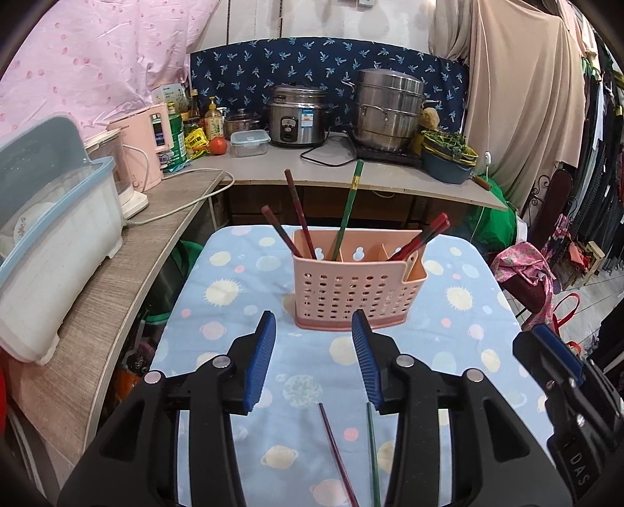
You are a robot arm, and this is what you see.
Input: Determine whether point (156, 343) or the steel steamer pot seen at (385, 111) is closer to the camera.
Output: Point (156, 343)
Input: Could you estimate how far the rice cooker seen at (298, 116) is from the camera? Give it in centimetres.
Output: Roughly 82.4 centimeters
Input: At which pixel can you see a pink perforated utensil holder, and how far away, in centimetres?
Output: (357, 286), 29.8 centimeters
Input: Need depth of the wooden side counter seen at (116, 273) from the camera. Give it in centimetres.
Output: Roughly 33.5 centimeters
